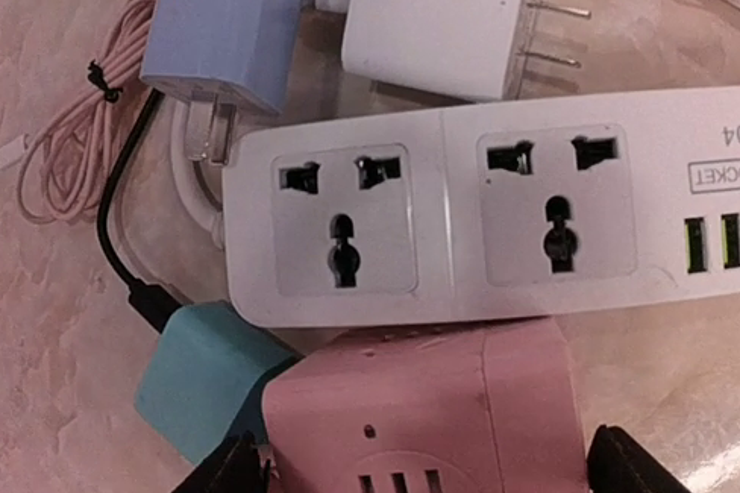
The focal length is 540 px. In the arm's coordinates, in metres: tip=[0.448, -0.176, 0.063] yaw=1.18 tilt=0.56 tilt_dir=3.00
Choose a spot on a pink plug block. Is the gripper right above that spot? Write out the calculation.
Pink plug block: pixel (431, 443)
Where the gripper would land: (423, 460)
Error right in the picture ≈ 0.003 m
Error up in the picture ≈ 0.008 m
Picture right, in the arm's axes = (cos(yaw), sin(yaw)) = (cos(1.18), sin(1.18)) = (0.381, 0.925)
Picture up, in the arm's axes = (-sin(yaw), cos(yaw)) = (-0.925, 0.381)
Move = error right * picture right + error up * picture up = 0.003 * (0.381, 0.925) + 0.008 * (-0.925, 0.381) = (-0.006, 0.006) m
New position = tip + move = (0.448, -0.176) + (-0.006, 0.006) = (0.442, -0.170) m
Distance to move = sqrt((-0.006)^2 + 0.006^2) = 0.008 m
Lined up (within 0.02 m)? 0.008 < 0.02, so yes
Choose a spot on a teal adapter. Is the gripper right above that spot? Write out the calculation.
Teal adapter: pixel (214, 361)
Where the gripper would land: (423, 460)
Error right in the picture ≈ -0.060 m
Error up in the picture ≈ 0.011 m
Picture right, in the arm's axes = (cos(yaw), sin(yaw)) = (cos(1.18), sin(1.18)) = (0.381, 0.925)
Picture up, in the arm's axes = (-sin(yaw), cos(yaw)) = (-0.925, 0.381)
Move = error right * picture right + error up * picture up = -0.060 * (0.381, 0.925) + 0.011 * (-0.925, 0.381) = (-0.033, -0.051) m
New position = tip + move = (0.448, -0.176) + (-0.033, -0.051) = (0.415, -0.227) m
Distance to move = sqrt((-0.033)^2 + (-0.051)^2) = 0.061 m
Lined up (within 0.02 m)? 0.061 >= 0.02, so no
